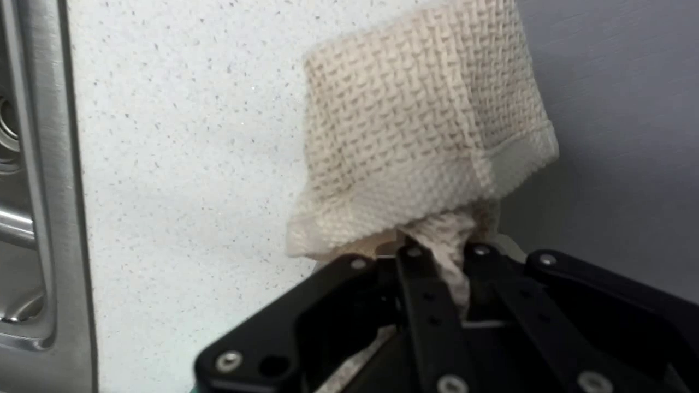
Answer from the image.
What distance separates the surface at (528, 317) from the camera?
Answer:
0.088 metres
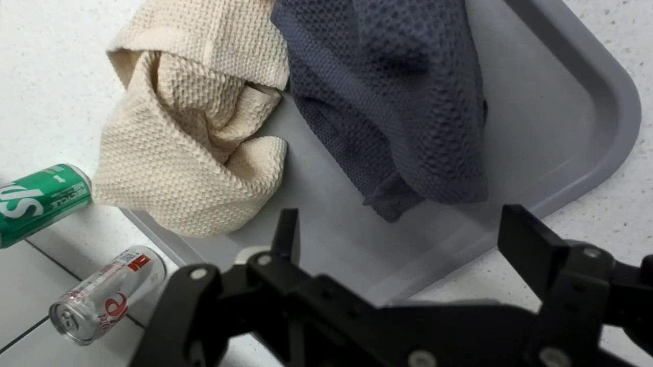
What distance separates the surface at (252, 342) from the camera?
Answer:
0.457 metres
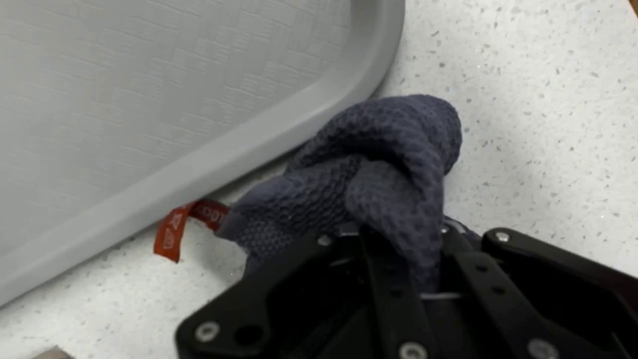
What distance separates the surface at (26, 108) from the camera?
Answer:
0.171 metres
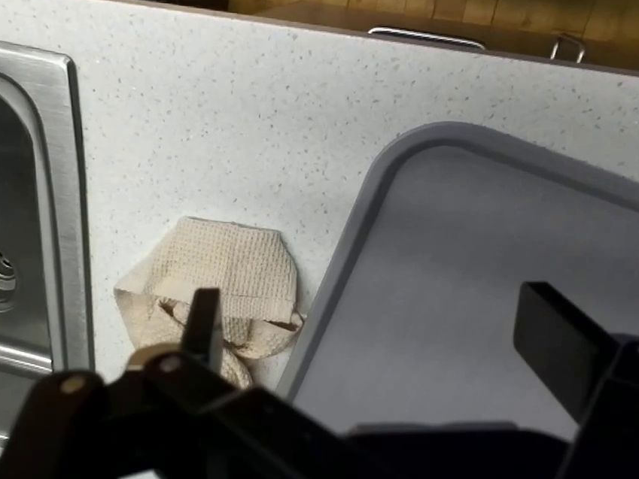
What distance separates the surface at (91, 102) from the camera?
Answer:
0.422 metres
